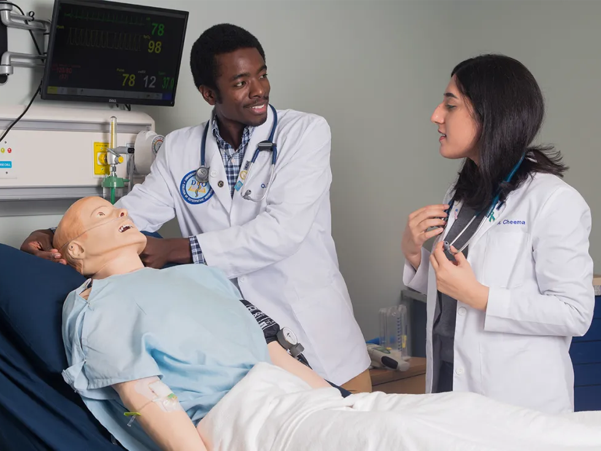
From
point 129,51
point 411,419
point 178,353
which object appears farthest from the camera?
point 129,51

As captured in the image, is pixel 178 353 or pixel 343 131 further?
pixel 343 131

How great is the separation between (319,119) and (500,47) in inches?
69.1

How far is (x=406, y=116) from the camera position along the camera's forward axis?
3.41 metres

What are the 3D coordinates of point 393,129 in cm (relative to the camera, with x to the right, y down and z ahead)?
(48, -49, 337)

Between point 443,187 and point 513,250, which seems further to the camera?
point 443,187

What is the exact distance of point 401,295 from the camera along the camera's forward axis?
11.3 ft

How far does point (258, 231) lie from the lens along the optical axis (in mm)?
1865

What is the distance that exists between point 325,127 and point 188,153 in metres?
0.45

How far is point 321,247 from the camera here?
6.83 ft

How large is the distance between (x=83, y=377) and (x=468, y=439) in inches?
31.5

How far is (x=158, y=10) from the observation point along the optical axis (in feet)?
7.71

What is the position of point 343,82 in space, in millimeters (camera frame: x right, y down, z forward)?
(207, -687, 3176)

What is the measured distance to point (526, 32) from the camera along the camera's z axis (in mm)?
3251

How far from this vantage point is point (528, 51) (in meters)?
3.24

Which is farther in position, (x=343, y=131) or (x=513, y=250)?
(x=343, y=131)

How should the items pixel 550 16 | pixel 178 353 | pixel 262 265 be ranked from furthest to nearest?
pixel 550 16
pixel 262 265
pixel 178 353

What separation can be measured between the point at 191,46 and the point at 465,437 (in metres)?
2.04

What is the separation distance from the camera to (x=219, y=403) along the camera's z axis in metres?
1.35

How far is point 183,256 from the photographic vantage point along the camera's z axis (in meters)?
1.83

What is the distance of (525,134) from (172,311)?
3.13 feet

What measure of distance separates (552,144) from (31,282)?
244 cm

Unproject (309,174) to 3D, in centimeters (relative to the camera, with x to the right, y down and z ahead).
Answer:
(3, -15, 197)
